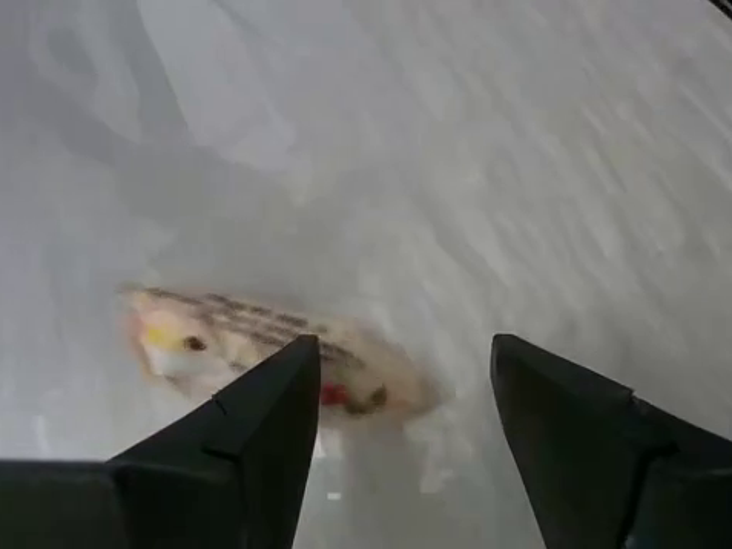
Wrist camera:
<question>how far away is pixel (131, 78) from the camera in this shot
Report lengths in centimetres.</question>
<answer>Roughly 17.8cm.</answer>
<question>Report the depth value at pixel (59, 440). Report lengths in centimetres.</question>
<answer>Roughly 13.8cm.</answer>
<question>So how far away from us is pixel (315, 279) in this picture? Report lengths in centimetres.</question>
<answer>Roughly 13.6cm.</answer>
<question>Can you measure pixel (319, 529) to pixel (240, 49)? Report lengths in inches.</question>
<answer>Roughly 5.9in.</answer>
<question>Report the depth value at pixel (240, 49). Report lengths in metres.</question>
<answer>Roughly 0.170m.</answer>
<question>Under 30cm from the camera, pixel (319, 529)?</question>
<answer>Yes.</answer>
